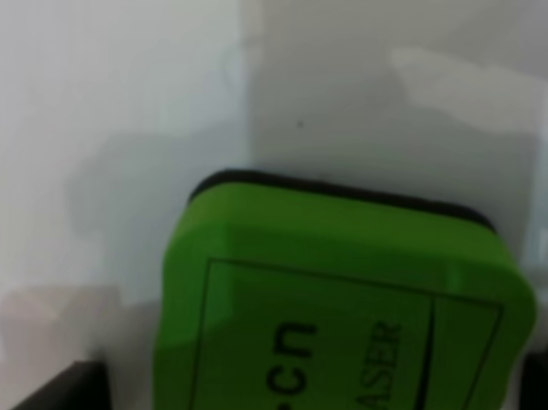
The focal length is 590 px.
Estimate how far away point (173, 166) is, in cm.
10.1
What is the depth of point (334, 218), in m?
0.089
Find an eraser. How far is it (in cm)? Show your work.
Location: (335, 333)
Opposite edges: (161, 318), (529, 334)
Apparent size = √((529 - 161)² + (334 - 318)²) = 368 px
Real size ≈ 5.6 cm
Depth = focal length × real size / apparent size = 590 × 5.6 / 368 = 9.0 cm
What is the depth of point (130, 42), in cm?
9.2
